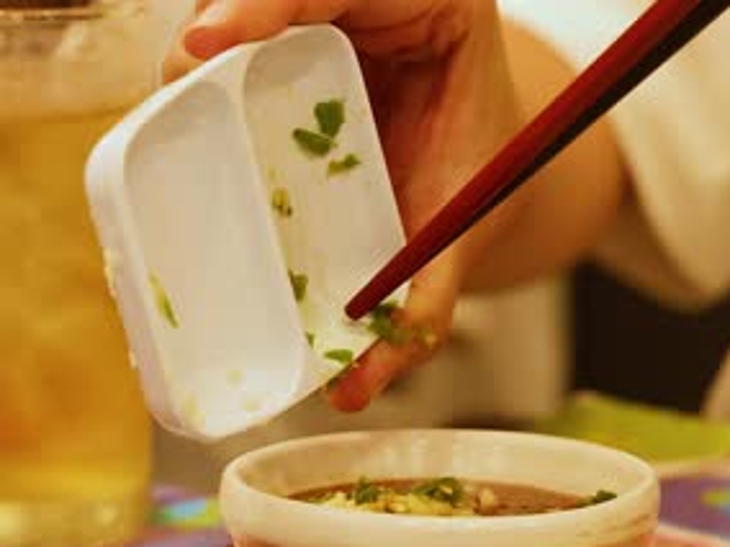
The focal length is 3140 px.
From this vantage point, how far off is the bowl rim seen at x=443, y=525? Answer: Close to 73.0cm.
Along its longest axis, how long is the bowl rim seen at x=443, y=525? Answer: It's about 10.4cm long.
